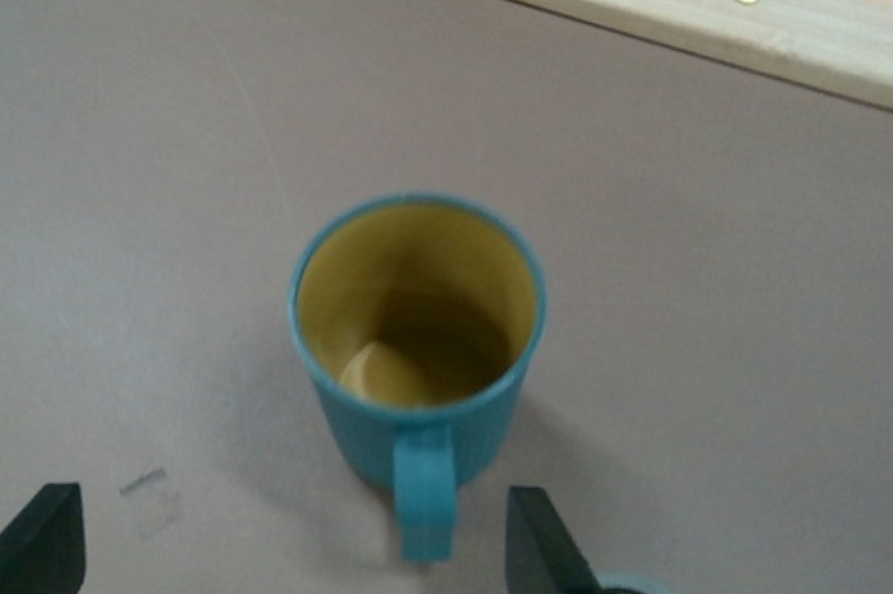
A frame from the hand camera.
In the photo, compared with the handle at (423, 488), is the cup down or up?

up

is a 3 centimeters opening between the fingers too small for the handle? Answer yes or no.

no

